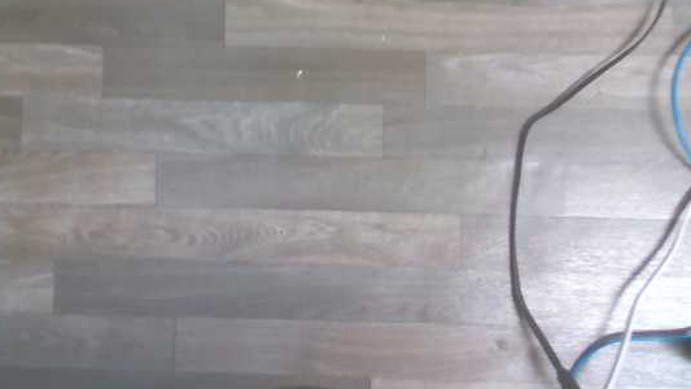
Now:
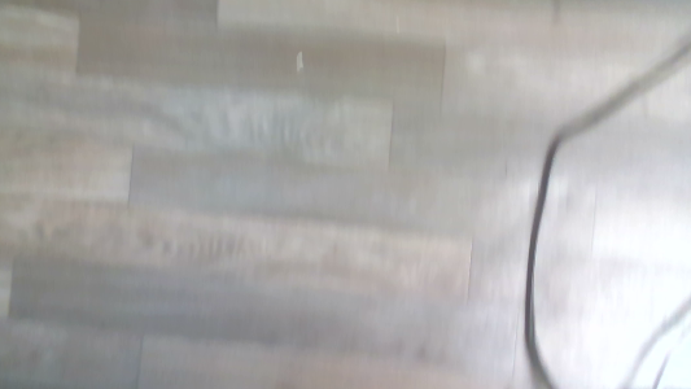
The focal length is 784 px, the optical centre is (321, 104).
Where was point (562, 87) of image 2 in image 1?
[526, 76]
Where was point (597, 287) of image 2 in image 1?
[569, 246]
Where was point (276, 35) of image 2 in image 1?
[277, 48]
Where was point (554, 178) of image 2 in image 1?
[527, 155]
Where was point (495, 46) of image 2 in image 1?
[467, 44]
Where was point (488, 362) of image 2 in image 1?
[481, 319]
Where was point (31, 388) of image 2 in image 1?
[79, 376]
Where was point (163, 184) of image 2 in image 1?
[186, 186]
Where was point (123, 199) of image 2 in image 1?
[151, 201]
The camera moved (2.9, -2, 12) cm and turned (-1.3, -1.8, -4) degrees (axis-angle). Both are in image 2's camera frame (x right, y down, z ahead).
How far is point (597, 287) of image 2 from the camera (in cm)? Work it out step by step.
In image 1: (569, 246)
Lens distortion: small
Without the rotation = (569, 246) rotated by (1.3, 1.8, 4) degrees = (585, 247)
Parallax in y = 247 - 287 = -40 px
Pixels from centre = 247 - 104 = 143 px
Depth = (focal length * move down - pixels from centre * move ahead) / parallax = (784 * (-2) - 143 * 12) / (-40) = (-1568 - 1716) / (-40) = -3284 / (-40) = 82.1 cm
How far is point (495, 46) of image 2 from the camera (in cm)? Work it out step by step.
In image 1: (467, 44)
Lens distortion: small
Without the rotation = (467, 44) rotated by (1.3, 1.8, 4) degrees = (497, 37)
Parallax in y = 37 - 46 = -9 px, too small to triangulate
Estimated depth ≈ 83.3 cm
